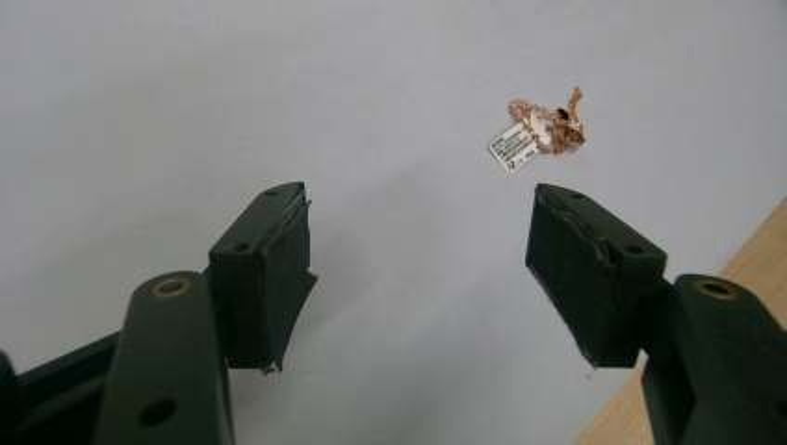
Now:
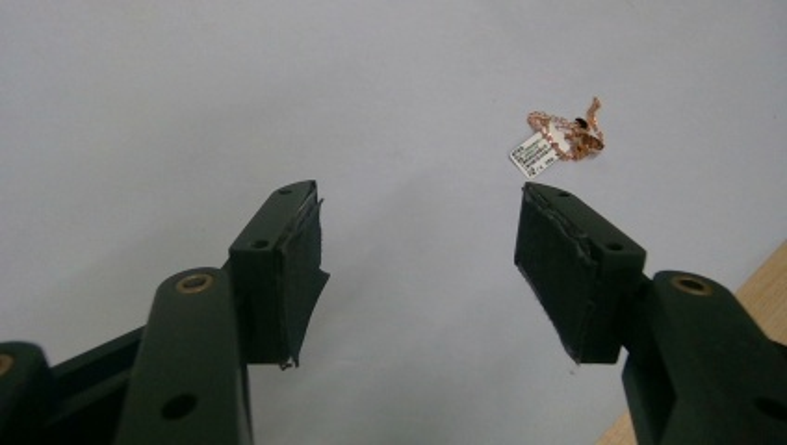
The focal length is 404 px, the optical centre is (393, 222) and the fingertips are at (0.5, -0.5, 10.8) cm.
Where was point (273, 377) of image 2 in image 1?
[253, 382]
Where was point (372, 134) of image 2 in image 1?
[341, 119]
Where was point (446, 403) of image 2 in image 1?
[433, 407]
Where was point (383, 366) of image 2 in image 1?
[367, 369]
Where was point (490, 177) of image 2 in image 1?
[470, 169]
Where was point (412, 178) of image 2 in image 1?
[387, 170]
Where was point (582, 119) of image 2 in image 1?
[564, 110]
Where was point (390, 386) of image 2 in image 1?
[376, 390]
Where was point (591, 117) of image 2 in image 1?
[572, 108]
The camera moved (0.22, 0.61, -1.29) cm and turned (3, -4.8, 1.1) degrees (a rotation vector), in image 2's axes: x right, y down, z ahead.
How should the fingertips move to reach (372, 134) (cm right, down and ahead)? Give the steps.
Same point in image 1: (341, 119)
Lens distortion: small
Without the rotation = (341, 119) rotated by (-3, 4.8, -1.1) degrees = (374, 143)
Parallax in y = 143 - 134 = 9 px, too small to triangulate
Depth ≈ 17.0 cm
Right of the camera = (x - centre x) · depth / focal length = (372 - 393) · 17.0 / 404 = -0.9 cm
Down from the camera = (y - centre y) · depth / focal length = (134 - 222) · 17.0 / 404 = -3.7 cm
Offset = (right, down, depth) - fingertips = (-0.9, -3.7, 17.0) - (0.5, -0.5, 10.8) = (-1.4, -3.2, 6.2) cm
Between the fingers? no
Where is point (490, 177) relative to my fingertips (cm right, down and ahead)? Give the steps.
Same point in image 1: (470, 169)
Lens distortion: small
Without the rotation = (470, 169) rotated by (-3, 4.8, -1.1) degrees = (504, 188)
Parallax in x = 504 - 490 = 14 px
Pixels from centre = 504 - 393 = 111 px
Depth = (focal length · move right - pixels from centre · move ahead) / parallax = (404 · 0.22 - 111 · (-1.29)) / 14 = (88.88 - (-143.19)) / 14 = 232.07 / 14 = 16.6 cm
Right of the camera = (x - centre x) · depth / focal length = (490 - 393) · 16.6 / 404 = 4.0 cm
Down from the camera = (y - centre y) · depth / focal length = (177 - 222) · 16.6 / 404 = -1.8 cm
Offset = (right, down, depth) - fingertips = (4.0, -1.8, 16.6) - (0.5, -0.5, 10.8) = (3.5, -1.3, 5.8) cm
Between the fingers? no
